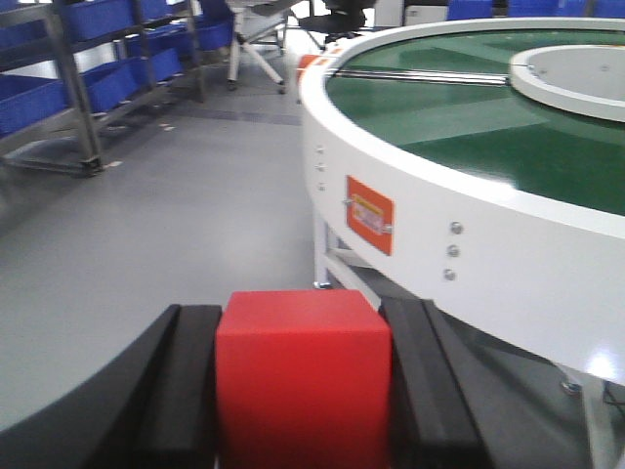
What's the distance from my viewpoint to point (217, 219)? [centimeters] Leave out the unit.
233
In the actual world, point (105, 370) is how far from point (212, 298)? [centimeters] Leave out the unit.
178
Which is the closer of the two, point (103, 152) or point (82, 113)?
point (82, 113)
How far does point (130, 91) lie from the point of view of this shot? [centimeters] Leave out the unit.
321
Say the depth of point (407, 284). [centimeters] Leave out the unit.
86
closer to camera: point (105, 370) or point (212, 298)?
point (105, 370)
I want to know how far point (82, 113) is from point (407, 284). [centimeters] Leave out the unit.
235
